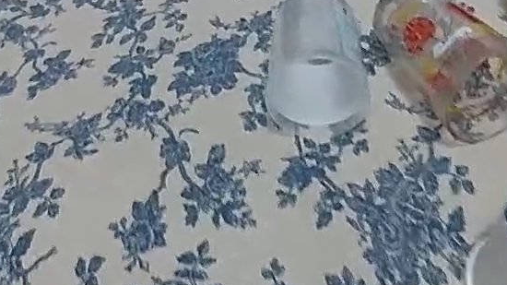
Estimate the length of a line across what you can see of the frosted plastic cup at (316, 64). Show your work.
Actual size ≈ 5.3 cm
Edge pixels: (269, 64), (362, 64)
Size in the image = 362 - 269 = 93 px
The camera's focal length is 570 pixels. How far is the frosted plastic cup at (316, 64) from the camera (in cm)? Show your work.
Distance from the camera = focal length · actual size / size in the image = 570 · 5.3 / 93 = 32.5 cm
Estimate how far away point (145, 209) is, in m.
0.296
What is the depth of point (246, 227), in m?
0.290
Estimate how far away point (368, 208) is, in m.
0.297
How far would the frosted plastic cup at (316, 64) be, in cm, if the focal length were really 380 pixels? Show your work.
Distance from the camera = focal length · actual size / size in the image = 380 · 5.3 / 93 = 21.7 cm
